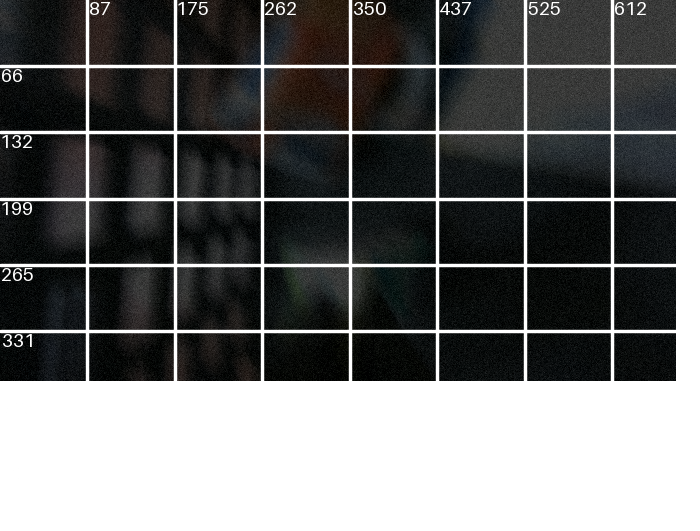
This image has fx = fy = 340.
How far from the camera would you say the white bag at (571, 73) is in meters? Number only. 0.143
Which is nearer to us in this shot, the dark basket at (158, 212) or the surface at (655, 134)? dark basket at (158, 212)
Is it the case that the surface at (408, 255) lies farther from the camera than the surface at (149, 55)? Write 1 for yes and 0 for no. 1
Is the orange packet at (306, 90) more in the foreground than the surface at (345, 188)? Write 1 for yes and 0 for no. 1
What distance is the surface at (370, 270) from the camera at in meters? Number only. 0.090
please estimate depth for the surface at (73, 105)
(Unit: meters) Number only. 0.079
